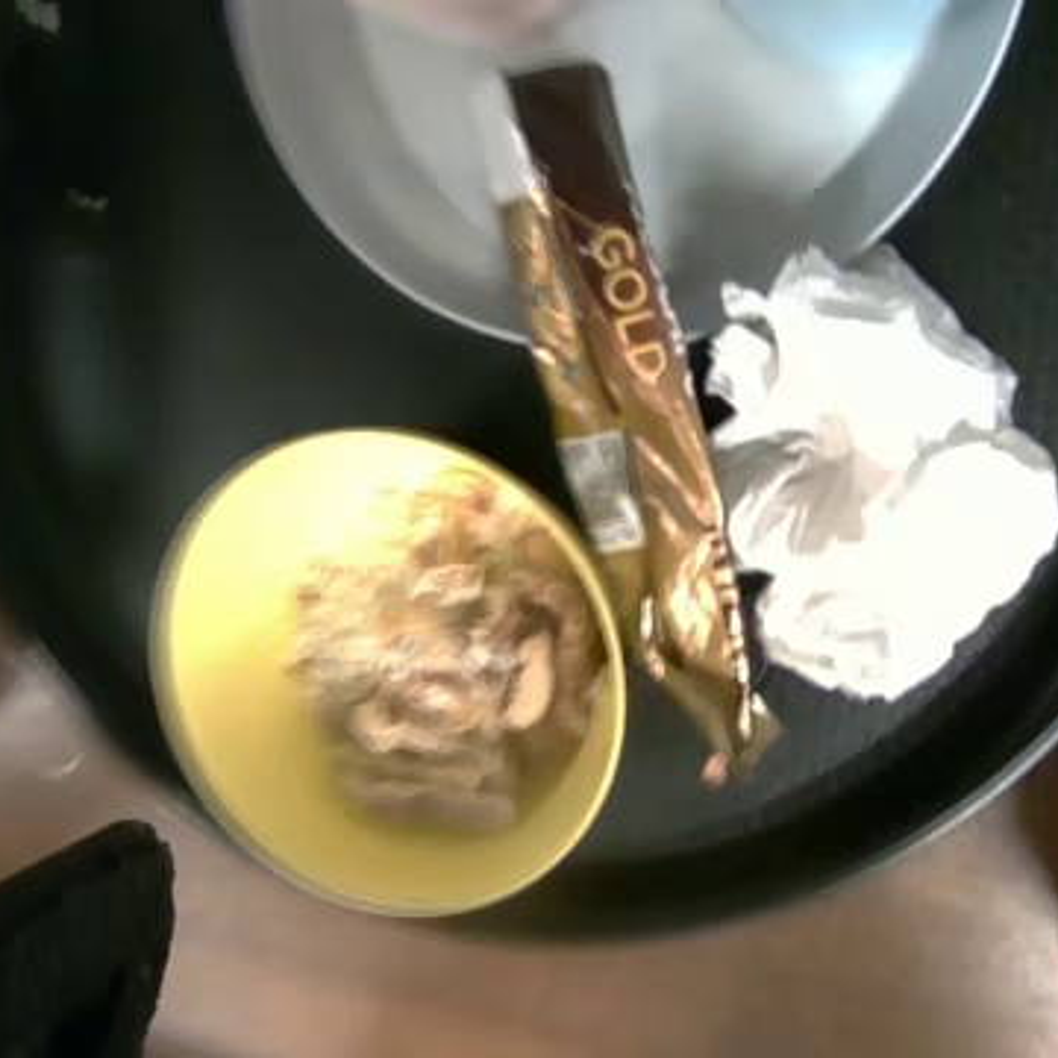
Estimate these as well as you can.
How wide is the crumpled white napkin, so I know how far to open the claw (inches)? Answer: about 2.5 inches
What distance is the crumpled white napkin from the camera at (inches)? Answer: about 7.9 inches
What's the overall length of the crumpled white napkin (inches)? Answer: about 3.6 inches
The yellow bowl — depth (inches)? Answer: about 10.1 inches
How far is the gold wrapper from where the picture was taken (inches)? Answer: about 8.7 inches
